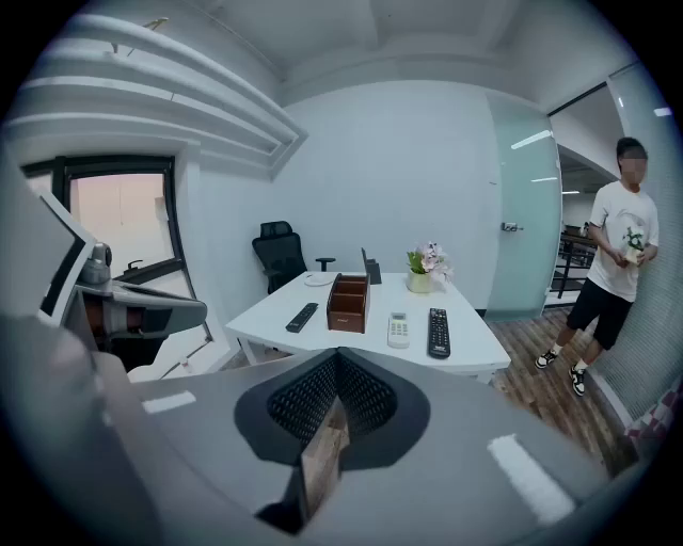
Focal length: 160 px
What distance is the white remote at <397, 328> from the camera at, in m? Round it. 0.38
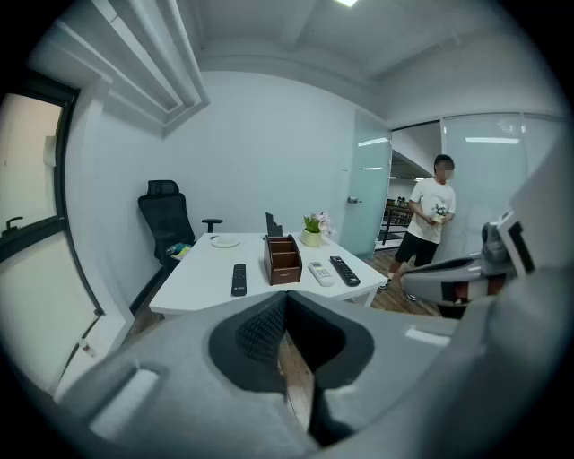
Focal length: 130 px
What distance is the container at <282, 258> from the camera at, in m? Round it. 0.44
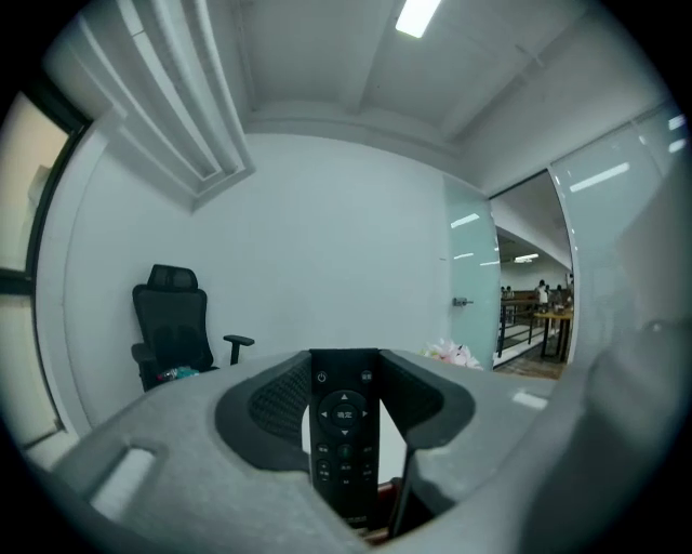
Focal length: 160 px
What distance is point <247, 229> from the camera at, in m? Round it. 1.10
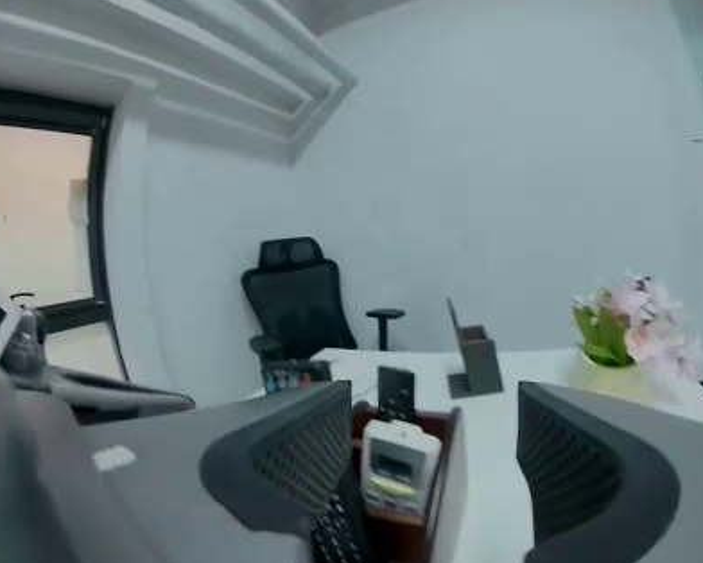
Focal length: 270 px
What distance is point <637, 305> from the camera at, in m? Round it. 0.20
